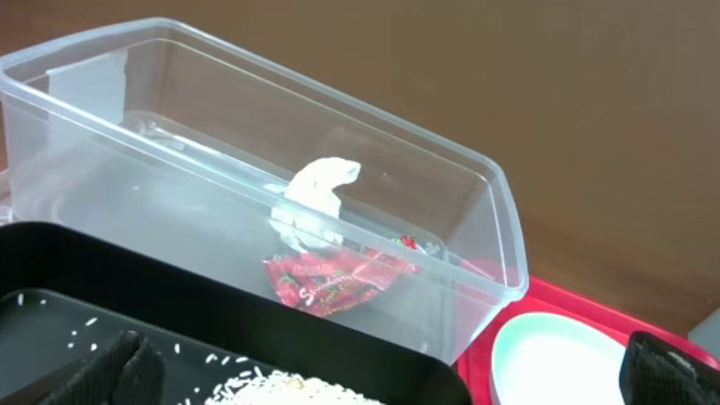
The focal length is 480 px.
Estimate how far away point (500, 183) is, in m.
0.38
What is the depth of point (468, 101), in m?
0.59
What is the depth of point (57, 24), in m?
0.54
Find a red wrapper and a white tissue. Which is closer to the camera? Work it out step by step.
Red wrapper: pixel (323, 284), depth ≈ 27.6 cm
White tissue: pixel (326, 172), depth ≈ 37.8 cm
Compare the depths: 27.6 < 37.8
Closer: red wrapper
